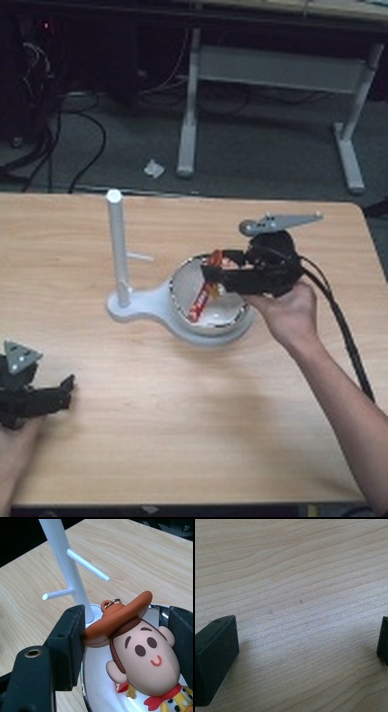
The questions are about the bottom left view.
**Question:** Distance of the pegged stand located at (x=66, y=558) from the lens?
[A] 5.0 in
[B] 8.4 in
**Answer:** B

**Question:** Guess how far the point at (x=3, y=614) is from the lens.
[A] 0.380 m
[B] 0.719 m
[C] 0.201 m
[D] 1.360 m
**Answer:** A

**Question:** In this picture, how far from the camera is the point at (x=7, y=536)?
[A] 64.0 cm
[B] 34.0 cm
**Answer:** A

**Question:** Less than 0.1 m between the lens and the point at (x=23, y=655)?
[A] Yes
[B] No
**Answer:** A

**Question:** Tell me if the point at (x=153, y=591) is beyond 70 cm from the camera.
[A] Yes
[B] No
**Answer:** B

